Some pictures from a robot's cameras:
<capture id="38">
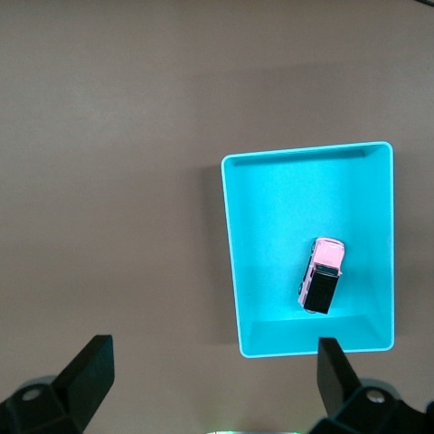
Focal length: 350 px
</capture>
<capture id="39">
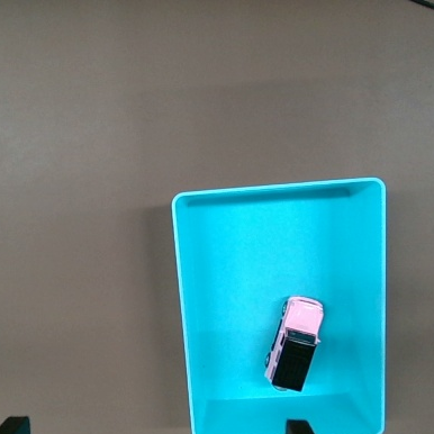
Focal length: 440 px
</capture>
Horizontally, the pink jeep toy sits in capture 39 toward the right.
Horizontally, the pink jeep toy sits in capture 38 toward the right.
